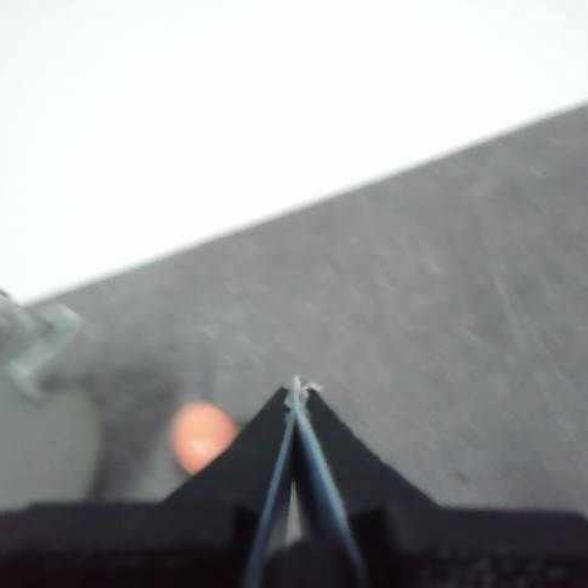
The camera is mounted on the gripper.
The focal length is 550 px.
> How far sideways, vertically and forward or back is the brown egg at (202, 431) from the tool tip (centimetres)? Reply in plain English.
6.4 cm left, 14.5 cm down and 19.0 cm forward in the hand's frame.
